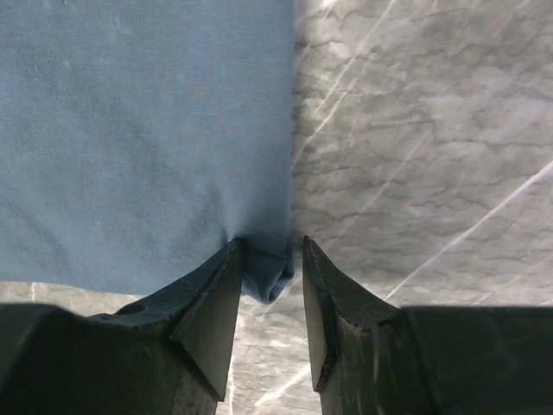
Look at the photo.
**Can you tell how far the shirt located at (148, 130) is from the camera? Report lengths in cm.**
Its depth is about 12.8 cm.

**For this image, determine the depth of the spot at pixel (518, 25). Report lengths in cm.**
Roughly 10.1 cm from the viewpoint.

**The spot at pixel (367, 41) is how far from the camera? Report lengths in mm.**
Somewhere near 107 mm.

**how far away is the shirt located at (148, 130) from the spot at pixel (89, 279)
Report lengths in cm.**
My estimate is 9.3 cm.

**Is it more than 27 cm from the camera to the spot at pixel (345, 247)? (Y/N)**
N.

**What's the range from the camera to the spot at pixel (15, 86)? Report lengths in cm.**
12.5 cm or so.

